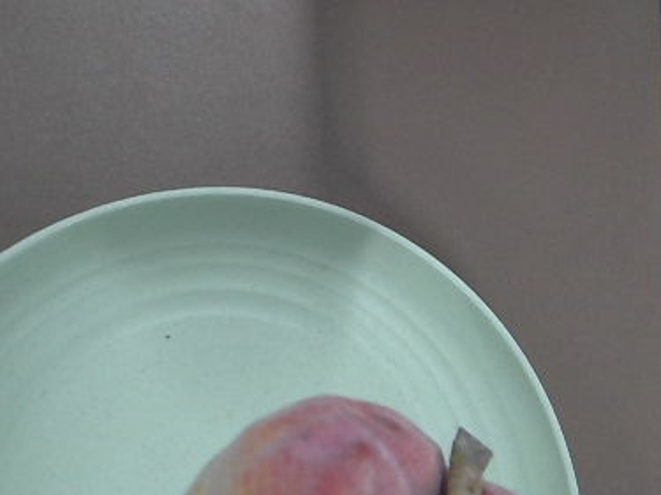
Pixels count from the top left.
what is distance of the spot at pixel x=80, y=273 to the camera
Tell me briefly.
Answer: Along the camera's viewing axis, the spot at pixel x=80, y=273 is 9.8 in out.
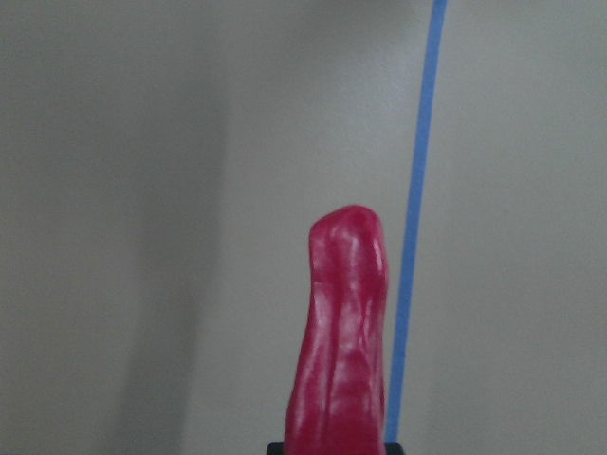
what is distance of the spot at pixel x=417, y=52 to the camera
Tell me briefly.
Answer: Along the camera's viewing axis, the spot at pixel x=417, y=52 is 12.3 in out.
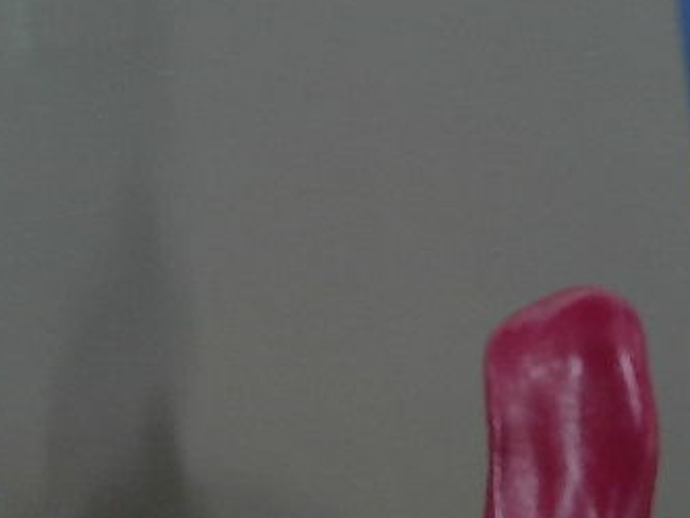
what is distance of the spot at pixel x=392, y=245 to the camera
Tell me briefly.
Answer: Along the camera's viewing axis, the spot at pixel x=392, y=245 is 13.1 in out.
